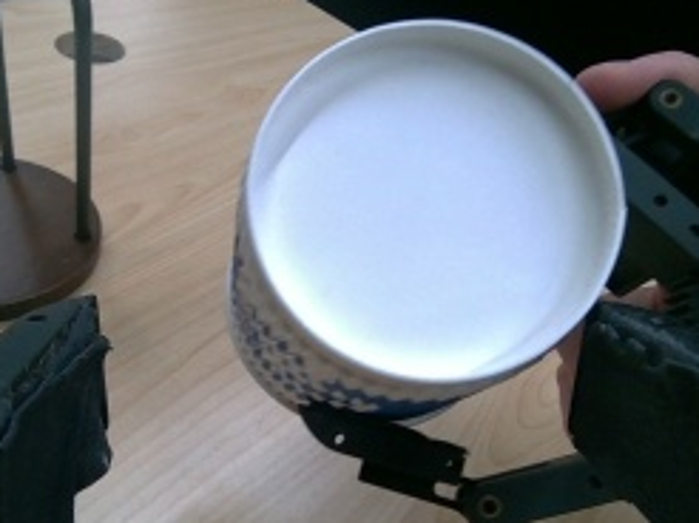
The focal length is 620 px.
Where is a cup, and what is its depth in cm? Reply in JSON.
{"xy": [430, 208], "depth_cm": 10.2}
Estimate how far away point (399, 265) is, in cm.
10.1
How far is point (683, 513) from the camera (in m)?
0.075
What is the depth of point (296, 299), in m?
0.100
